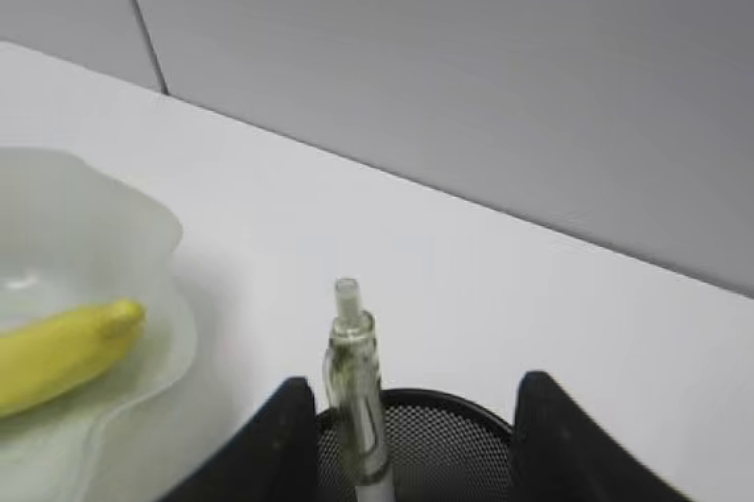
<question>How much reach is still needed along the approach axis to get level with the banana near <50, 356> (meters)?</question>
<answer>0.117m</answer>
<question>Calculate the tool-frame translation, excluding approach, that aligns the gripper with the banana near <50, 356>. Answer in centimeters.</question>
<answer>Left 13.6cm; down 4.9cm</answer>
